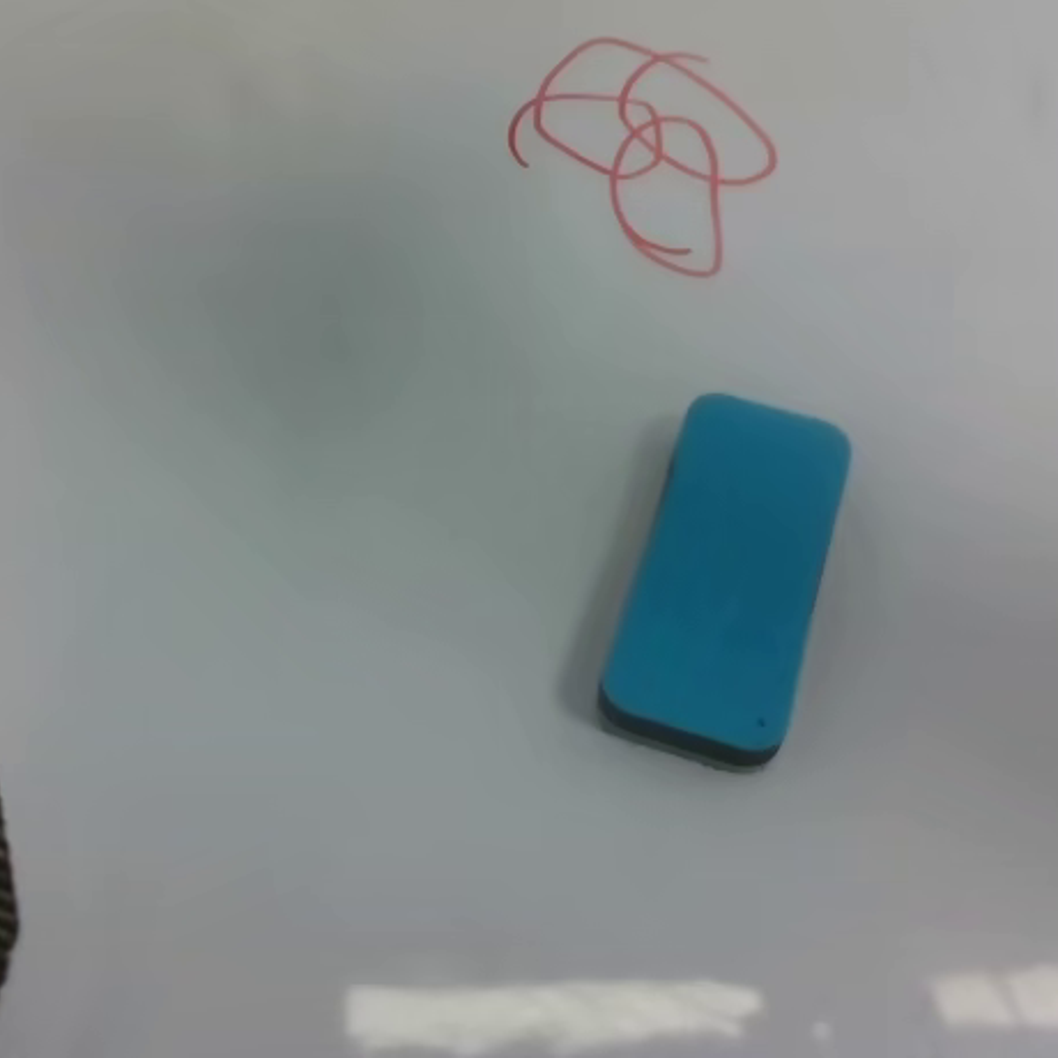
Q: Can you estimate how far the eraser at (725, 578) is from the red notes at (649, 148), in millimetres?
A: Approx. 168 mm
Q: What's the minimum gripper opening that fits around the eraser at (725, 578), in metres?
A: Approx. 0.050 m
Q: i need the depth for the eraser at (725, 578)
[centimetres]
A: Approx. 39.9 cm
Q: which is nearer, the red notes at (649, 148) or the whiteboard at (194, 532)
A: The whiteboard
